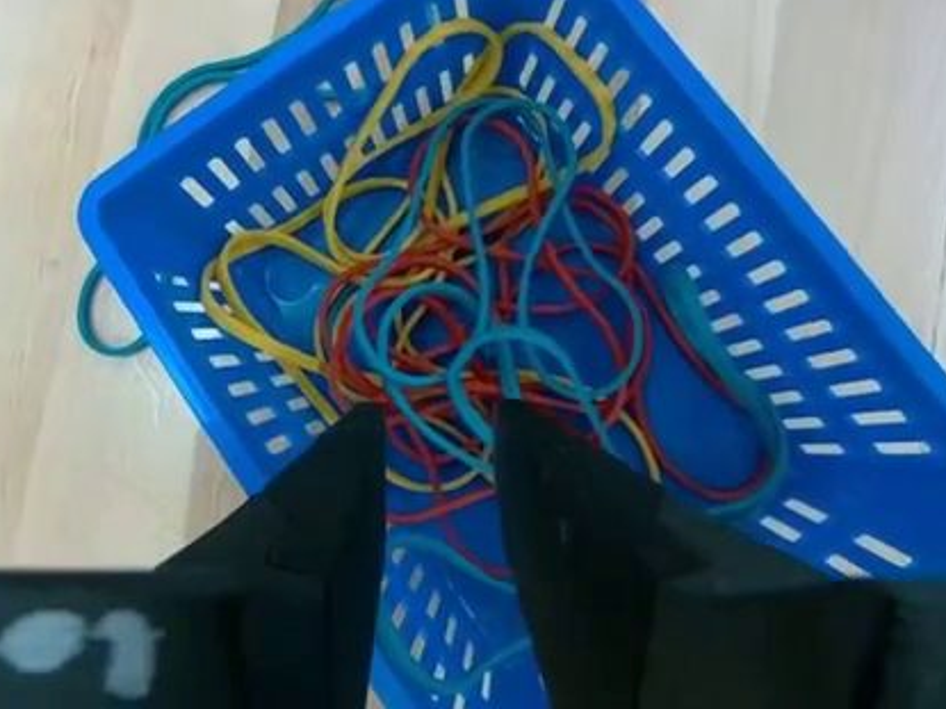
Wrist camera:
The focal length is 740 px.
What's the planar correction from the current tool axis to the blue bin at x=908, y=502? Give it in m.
0.092 right, 0.028 down

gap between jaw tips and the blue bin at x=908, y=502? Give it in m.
0.099

